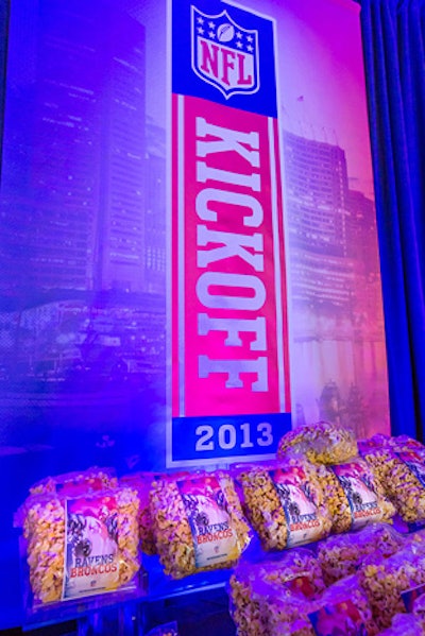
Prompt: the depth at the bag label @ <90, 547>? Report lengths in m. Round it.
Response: 1.2 metres

